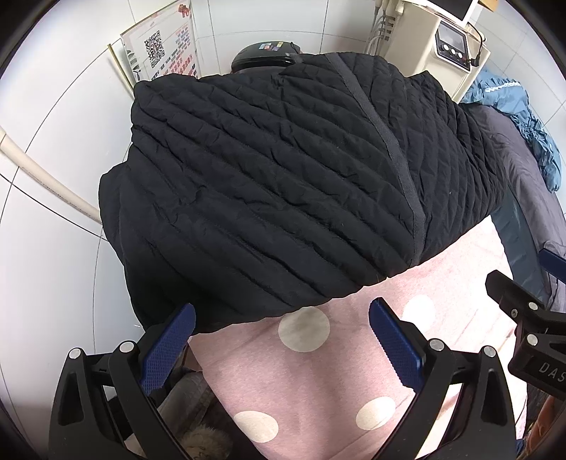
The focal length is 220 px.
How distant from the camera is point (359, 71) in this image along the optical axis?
6.95 inches

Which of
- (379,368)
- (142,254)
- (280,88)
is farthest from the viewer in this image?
(379,368)

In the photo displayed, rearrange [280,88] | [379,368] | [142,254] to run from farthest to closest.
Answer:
1. [379,368]
2. [280,88]
3. [142,254]

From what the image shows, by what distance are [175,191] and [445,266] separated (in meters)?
0.427

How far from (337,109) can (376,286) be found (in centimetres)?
25.7

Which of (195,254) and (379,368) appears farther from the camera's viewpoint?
(379,368)

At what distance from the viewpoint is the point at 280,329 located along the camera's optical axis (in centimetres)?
28.3

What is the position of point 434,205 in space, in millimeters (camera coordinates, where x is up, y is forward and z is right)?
(33, 175, 151)

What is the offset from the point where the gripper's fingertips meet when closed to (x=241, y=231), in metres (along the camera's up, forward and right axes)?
(0.039, 0.016, -0.027)

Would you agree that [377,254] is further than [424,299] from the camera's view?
No

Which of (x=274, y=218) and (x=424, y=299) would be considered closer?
(x=274, y=218)

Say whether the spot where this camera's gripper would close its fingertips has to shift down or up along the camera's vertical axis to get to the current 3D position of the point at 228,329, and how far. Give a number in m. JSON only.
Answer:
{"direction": "down", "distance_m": 0.091}

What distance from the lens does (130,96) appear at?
454mm

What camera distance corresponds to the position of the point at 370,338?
283 millimetres

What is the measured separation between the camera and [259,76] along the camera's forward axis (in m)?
0.188

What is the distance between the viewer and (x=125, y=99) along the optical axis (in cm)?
43.6

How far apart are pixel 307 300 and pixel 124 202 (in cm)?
16.2

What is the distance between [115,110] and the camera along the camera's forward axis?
0.407m

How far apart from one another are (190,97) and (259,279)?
17.6cm

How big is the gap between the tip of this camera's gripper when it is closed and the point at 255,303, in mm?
27

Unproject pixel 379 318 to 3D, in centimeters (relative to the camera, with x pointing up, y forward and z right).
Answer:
(-4.1, 9.8, 5.0)

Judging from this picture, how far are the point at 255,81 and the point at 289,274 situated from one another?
194 millimetres

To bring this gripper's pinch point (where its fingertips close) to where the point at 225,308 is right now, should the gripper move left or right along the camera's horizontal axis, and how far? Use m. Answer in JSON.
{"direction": "left", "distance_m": 0.039}

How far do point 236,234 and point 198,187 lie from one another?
50 mm

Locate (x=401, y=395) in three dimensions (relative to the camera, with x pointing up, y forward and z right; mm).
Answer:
(-262, 249, 199)

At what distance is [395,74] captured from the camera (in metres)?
0.187

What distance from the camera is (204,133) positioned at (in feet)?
0.524
